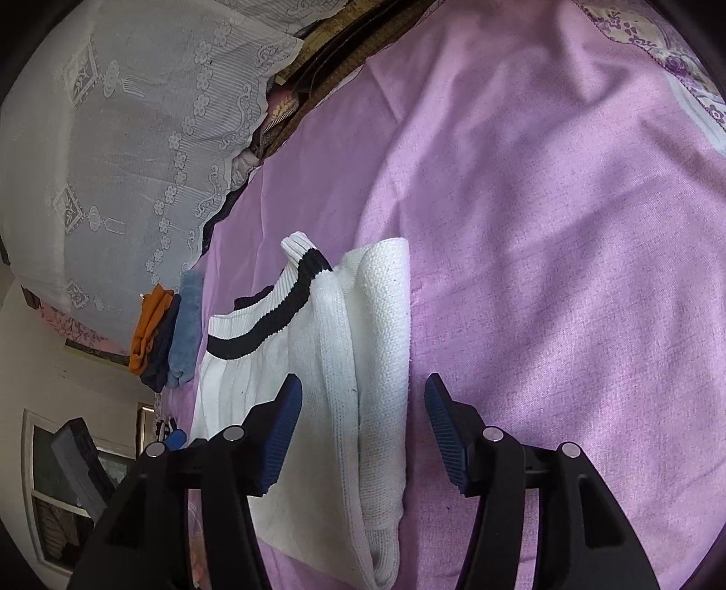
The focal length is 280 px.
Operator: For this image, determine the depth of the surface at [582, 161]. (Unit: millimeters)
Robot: 90 mm.
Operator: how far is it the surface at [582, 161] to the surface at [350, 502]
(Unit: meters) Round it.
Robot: 0.20 m.
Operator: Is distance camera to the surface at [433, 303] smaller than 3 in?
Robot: No.
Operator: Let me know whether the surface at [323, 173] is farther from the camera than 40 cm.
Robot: No.
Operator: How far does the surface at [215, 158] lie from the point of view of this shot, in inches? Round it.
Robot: 20 in.
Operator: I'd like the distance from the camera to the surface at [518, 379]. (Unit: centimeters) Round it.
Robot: 10 cm.
